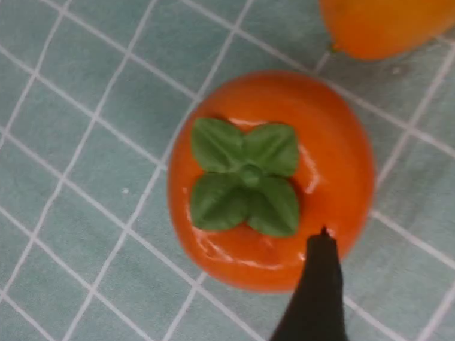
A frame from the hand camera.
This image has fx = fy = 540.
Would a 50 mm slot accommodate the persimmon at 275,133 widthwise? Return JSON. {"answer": false}
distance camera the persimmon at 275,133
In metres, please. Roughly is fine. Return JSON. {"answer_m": 0.19}
